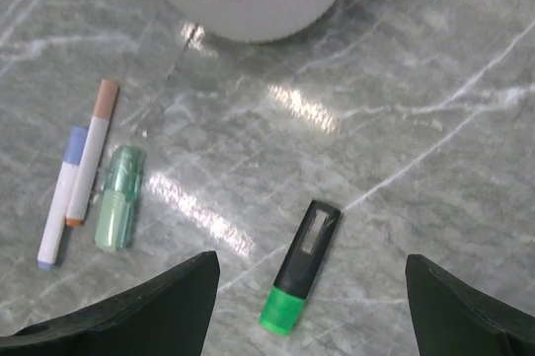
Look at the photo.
Which way should I jog the tool to line it up with the white bowl at column 253, row 9, left or right?

Left

Which way should I jog the tool to line it up with the green highlighter at column 294, row 279, left or right?

Left

Which way should I jog the tool to line it up with the white pen at column 49, row 248, left or right?

Left

The white pen at column 49, row 248: still ahead of the fingertips after they advance 200 mm in the direction they face? Return a boolean.

False

What's the distance to the white bowl at column 253, row 9 from the camera position? No need to be exact.

About 222 mm

how far do the fingers have to go forward to get to the green highlighter at column 294, row 279
No need to be exact.

About 66 mm

